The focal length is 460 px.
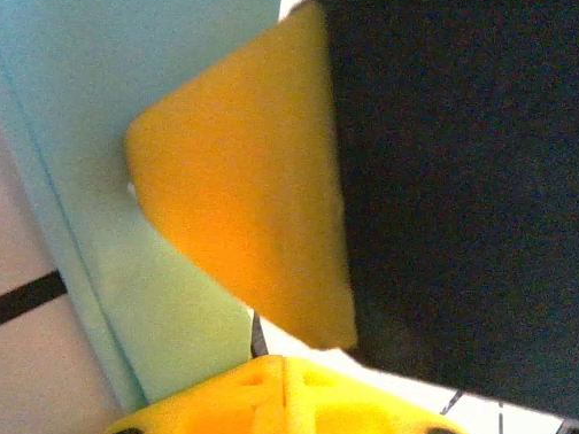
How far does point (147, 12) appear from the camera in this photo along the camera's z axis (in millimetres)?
64

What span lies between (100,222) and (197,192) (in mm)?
23

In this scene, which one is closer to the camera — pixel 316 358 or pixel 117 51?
pixel 117 51

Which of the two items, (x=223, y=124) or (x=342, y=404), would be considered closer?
(x=223, y=124)

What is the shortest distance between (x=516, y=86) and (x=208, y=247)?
0.120ft

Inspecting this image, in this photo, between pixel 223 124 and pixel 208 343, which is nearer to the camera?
pixel 223 124

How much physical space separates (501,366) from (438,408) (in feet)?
0.394

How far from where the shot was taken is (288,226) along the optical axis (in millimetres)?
41

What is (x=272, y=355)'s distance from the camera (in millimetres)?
90

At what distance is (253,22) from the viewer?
7.7 cm

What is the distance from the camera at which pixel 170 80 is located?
69mm

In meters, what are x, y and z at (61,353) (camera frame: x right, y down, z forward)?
(-0.034, 0.020, 0.065)

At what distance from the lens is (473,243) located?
0.037m

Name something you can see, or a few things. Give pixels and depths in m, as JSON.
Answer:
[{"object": "paper", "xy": [136, 40], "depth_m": 0.064}]

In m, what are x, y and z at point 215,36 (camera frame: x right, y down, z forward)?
(-0.012, -0.029, 0.072)

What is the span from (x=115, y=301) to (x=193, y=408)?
0.021 m

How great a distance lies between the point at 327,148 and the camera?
36mm

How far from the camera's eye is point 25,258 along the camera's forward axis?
60 mm
